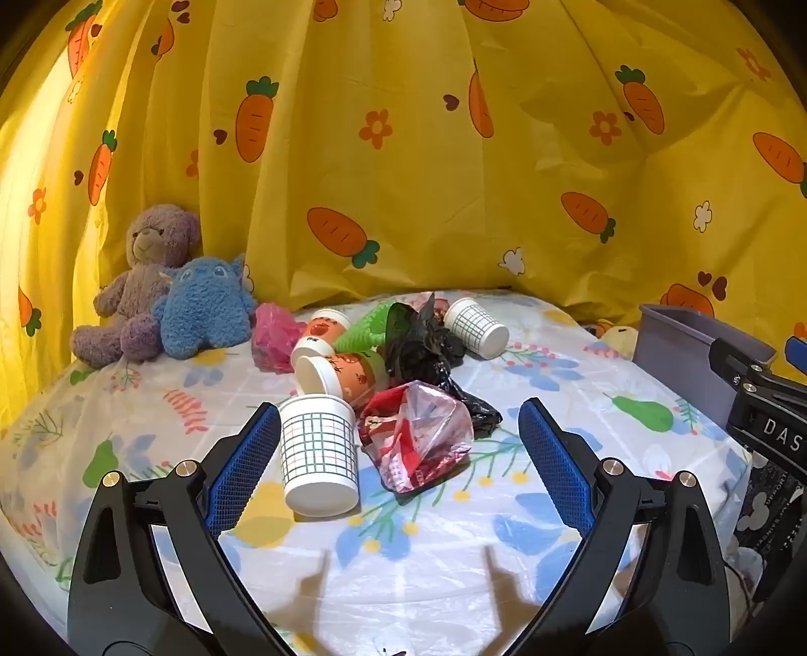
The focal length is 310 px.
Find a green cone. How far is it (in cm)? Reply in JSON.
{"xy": [368, 326], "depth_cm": 26.6}
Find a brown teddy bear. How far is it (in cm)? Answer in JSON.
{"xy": [147, 278], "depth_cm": 47.0}
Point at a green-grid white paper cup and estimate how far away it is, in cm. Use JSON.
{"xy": [318, 454], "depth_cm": 18.4}
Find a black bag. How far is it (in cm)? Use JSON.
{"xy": [429, 348], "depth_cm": 27.3}
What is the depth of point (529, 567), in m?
0.14
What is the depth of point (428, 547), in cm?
16.1
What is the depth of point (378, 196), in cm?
56.7
